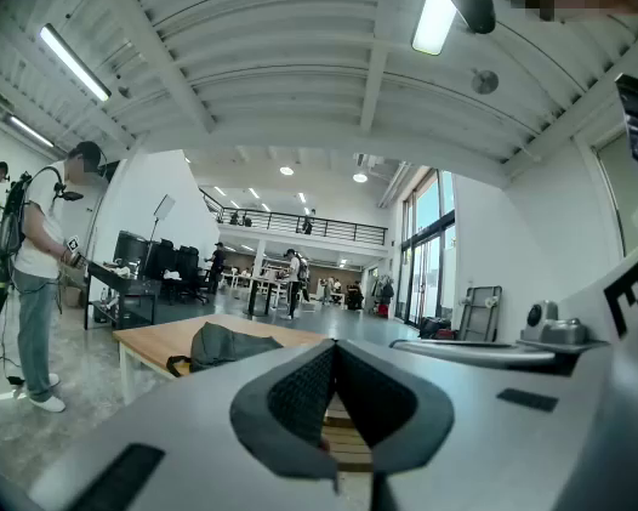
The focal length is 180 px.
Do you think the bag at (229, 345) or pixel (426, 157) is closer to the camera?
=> bag at (229, 345)
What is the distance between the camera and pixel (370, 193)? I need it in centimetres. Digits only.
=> 635.6
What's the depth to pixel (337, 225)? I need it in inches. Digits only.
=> 251.1
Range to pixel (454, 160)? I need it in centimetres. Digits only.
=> 163.0
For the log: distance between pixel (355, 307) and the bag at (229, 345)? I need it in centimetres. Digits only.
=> 592.9
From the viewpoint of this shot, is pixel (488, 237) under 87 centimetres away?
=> No.
